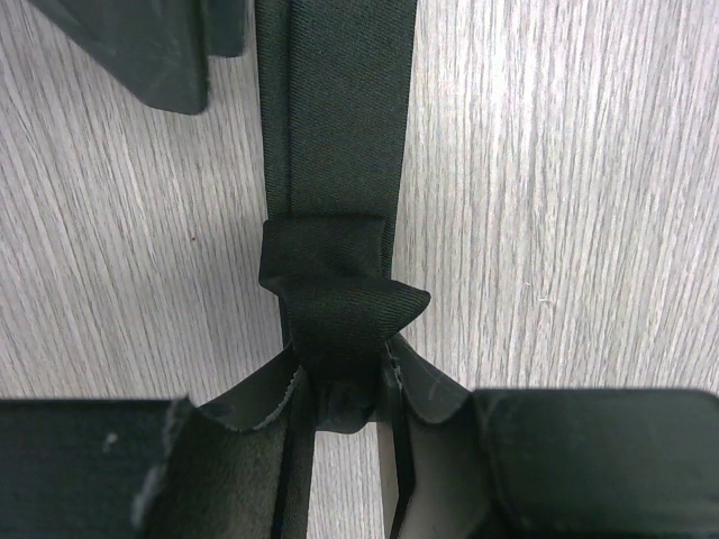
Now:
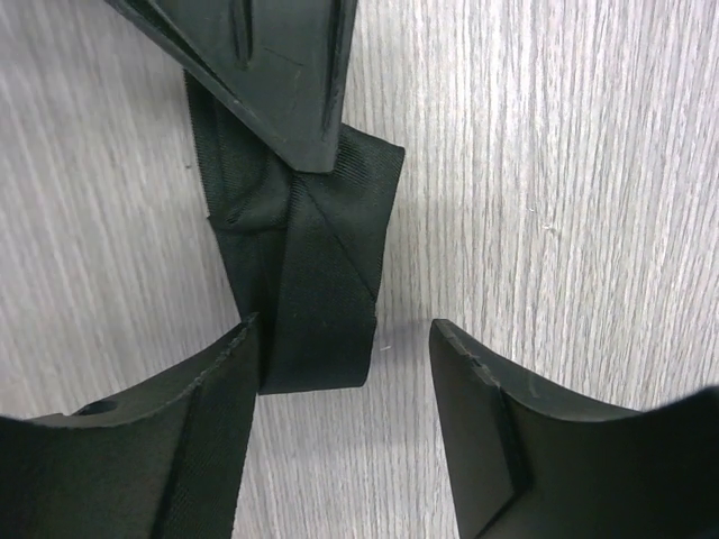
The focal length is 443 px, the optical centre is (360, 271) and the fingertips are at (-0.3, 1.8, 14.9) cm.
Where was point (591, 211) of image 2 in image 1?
[586, 286]
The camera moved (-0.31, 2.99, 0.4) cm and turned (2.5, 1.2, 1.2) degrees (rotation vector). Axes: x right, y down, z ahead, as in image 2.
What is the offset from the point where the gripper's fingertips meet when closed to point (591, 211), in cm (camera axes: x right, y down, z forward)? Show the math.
Match in image 1: (586, 286)
Lens distortion: small
Without the rotation = (586, 286) rotated by (-2.5, -1.2, -1.2) degrees = (575, 301)
Parallax in y = 301 - 211 = 90 px
Pixels from centre = 301 - 271 = 30 px
Depth = (focal length * move down - pixels from centre * move ahead) / parallax = (443 * 2.99 - 30 * 0.4) / 90 = (1324.57 - 12) / 90 = 1312.57 / 90 = 14.6 cm
Right of the camera = (x - centre x) * depth / focal length = (591 - 360) * 14.6 / 443 = 7.6 cm
Down from the camera = (y - centre y) * depth / focal length = (211 - 271) * 14.6 / 443 = -2.0 cm
From the fingertips = (right, down, depth) - fingertips = (7.6, -2.0, 14.6) - (-0.3, 1.8, 14.9) = (7.9, -3.8, -0.3) cm
If I closed now, would that point be between the fingertips? no
